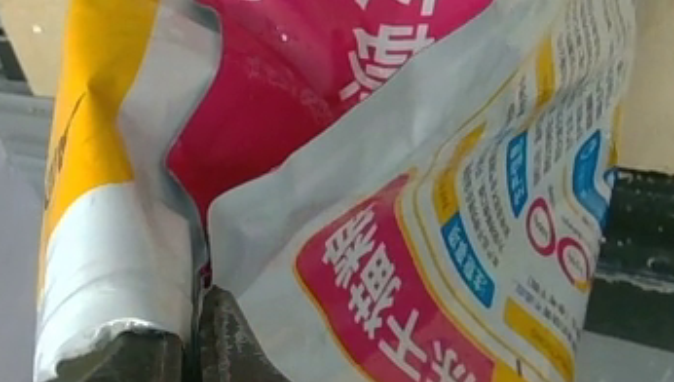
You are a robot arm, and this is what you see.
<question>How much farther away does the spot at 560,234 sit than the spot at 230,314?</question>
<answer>10.5cm</answer>
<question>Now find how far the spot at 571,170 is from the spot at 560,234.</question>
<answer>2.2cm</answer>
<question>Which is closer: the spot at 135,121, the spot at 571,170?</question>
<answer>the spot at 135,121</answer>
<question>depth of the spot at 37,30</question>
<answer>59.9cm</answer>
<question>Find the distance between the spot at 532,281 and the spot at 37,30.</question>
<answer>48.6cm</answer>
